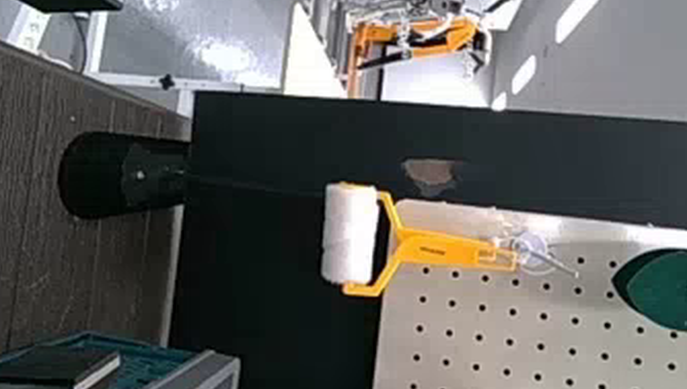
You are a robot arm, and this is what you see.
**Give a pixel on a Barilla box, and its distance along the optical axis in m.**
Barilla box not found

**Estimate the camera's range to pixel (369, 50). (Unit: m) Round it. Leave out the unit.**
5.55

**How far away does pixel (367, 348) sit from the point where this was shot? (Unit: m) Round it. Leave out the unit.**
0.50

